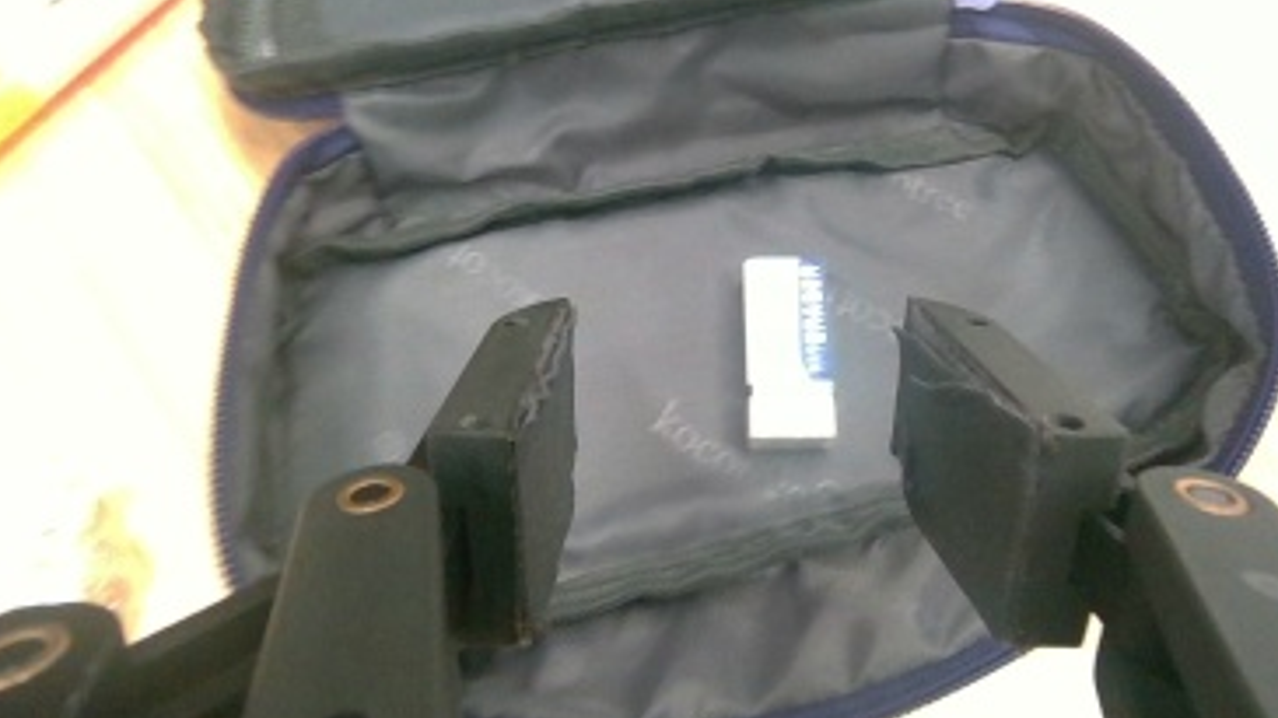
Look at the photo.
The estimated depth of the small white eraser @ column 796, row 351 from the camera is 163mm.
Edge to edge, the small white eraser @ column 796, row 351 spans 17mm.
